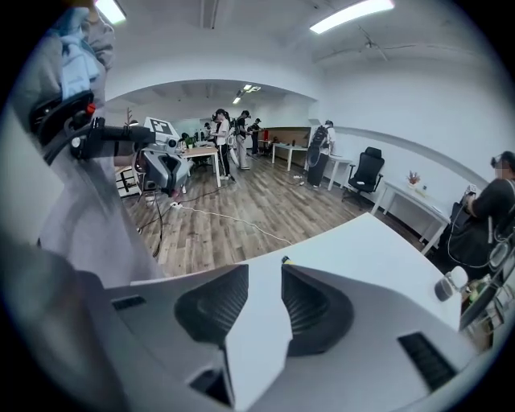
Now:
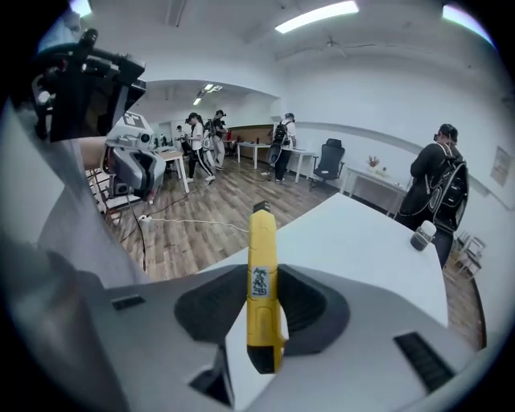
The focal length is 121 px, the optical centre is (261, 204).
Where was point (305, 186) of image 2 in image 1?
[338, 195]
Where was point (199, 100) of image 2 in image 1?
[239, 99]
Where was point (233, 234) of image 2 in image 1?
[254, 234]
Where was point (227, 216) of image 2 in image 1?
[251, 215]
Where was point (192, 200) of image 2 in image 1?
[222, 195]
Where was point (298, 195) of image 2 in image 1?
[329, 204]
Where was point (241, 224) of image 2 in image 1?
[264, 226]
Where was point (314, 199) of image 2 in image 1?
[345, 211]
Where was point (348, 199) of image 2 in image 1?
[376, 222]
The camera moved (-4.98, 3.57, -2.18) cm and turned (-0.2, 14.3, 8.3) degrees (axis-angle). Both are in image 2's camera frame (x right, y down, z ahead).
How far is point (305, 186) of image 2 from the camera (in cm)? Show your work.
Same point in image 1: (338, 195)
Lens distortion: too large to triangulate
Depth by eye ≈ 270.3 cm
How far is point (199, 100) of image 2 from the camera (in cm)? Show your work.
Same point in image 1: (239, 99)
Lens distortion: too large to triangulate
Depth by eye ≈ 419.6 cm
